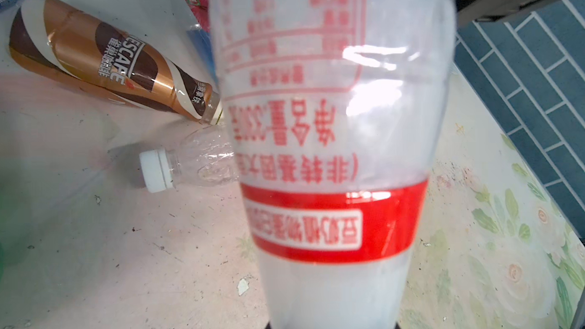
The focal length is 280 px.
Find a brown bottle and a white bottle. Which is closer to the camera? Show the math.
Brown bottle: pixel (111, 61), depth: about 22.6 cm
White bottle: pixel (330, 148), depth: about 4.8 cm
Comparison: 4.8 < 22.6
Closer to the camera: white bottle
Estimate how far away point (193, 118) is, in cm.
27.4
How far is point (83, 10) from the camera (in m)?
0.291
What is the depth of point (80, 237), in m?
0.219
